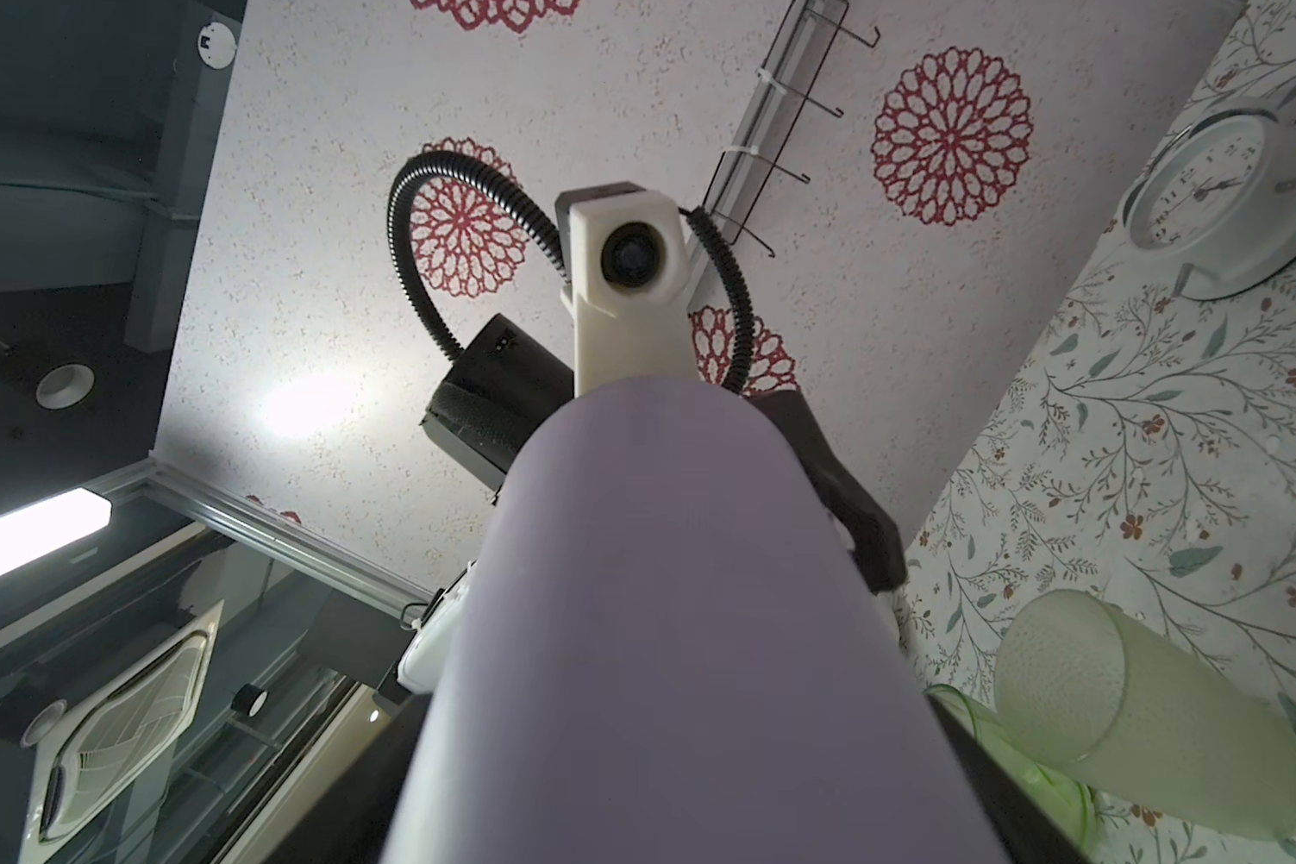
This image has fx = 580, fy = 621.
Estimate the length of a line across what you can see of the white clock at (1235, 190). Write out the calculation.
True span ~ 12.7 cm
Edge pixels: (1182, 130), (1294, 258)
Span in pixels = sqrt((1294 - 1182)**2 + (258 - 130)**2) = 170 px
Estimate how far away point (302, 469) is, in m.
0.776
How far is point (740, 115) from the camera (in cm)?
63.6
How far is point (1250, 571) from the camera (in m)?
0.325
